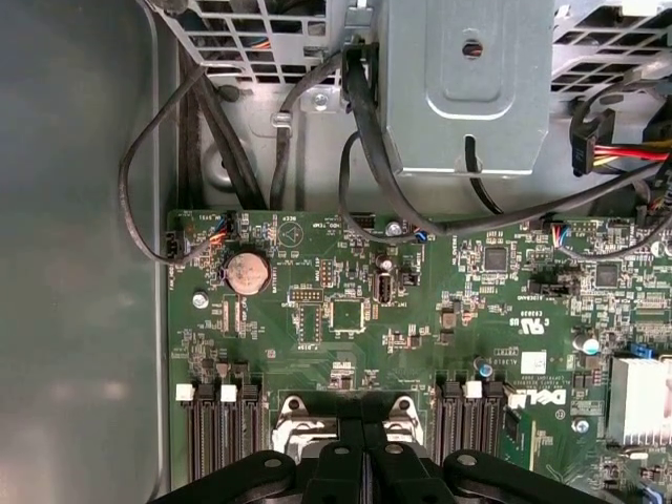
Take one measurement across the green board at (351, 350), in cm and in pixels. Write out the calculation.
Real size ~ 22.9 cm
Edges: (169, 348), (617, 353)
Size in the image = sqrt((617 - 169)**2 + (353 - 348)**2) = 448 px
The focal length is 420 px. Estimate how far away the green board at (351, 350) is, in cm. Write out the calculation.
Depth = focal length * real size / size in the image = 420 * 22.9 / 448 = 21.5 cm
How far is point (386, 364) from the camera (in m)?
0.210
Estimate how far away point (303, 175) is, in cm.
21.7
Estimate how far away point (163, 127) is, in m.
0.196
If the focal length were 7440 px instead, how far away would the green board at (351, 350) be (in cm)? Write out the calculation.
Depth = focal length * real size / size in the image = 7440 * 22.9 / 448 = 380.3 cm
